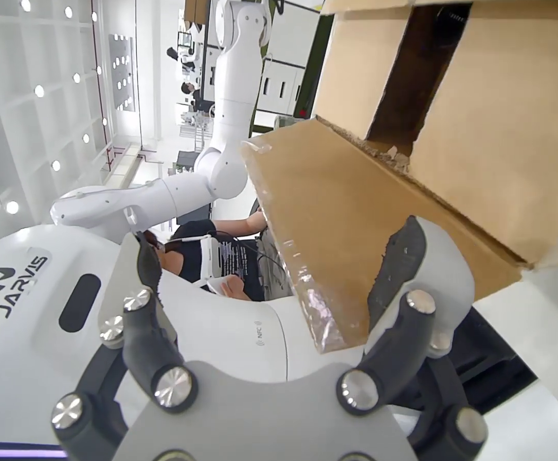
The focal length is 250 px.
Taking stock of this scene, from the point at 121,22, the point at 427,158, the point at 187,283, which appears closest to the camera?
the point at 427,158

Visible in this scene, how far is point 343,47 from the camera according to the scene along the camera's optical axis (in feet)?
0.89

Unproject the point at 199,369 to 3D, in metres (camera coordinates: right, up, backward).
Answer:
(-0.020, -0.035, -0.062)

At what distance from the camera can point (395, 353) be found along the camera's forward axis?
0.06 meters

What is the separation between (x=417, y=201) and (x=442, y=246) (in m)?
0.11

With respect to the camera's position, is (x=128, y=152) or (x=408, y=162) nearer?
(x=408, y=162)

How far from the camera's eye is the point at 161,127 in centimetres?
631.8

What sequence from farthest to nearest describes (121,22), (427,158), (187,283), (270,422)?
1. (121,22)
2. (187,283)
3. (427,158)
4. (270,422)

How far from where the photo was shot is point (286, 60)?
164.1 cm

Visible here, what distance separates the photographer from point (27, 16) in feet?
11.78

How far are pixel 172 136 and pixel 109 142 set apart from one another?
5.598ft

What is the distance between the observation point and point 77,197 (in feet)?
1.36

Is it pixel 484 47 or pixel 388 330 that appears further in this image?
pixel 484 47

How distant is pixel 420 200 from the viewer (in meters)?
0.18

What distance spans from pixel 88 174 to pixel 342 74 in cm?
748.3

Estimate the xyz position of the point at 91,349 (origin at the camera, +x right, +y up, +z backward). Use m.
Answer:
(-0.183, -0.116, -0.230)

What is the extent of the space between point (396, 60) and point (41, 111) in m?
6.70

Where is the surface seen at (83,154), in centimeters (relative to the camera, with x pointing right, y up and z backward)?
(-485.4, 185.5, -570.5)

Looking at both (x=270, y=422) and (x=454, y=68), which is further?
(x=454, y=68)

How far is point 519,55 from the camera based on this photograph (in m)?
0.12

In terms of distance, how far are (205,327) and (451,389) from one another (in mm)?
311

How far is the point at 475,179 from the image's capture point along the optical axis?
0.15 m

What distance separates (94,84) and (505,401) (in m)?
8.32
